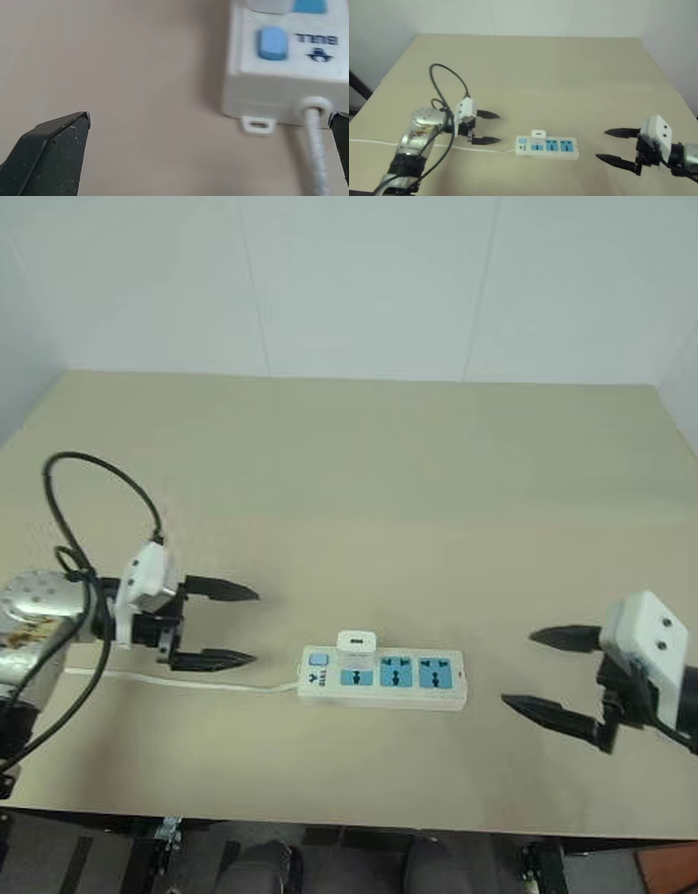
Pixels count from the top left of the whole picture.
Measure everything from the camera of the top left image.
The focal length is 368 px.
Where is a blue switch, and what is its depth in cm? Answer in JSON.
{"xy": [273, 44], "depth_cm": 16.3}
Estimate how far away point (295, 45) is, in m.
0.17
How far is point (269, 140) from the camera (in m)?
0.18
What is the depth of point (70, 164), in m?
0.09
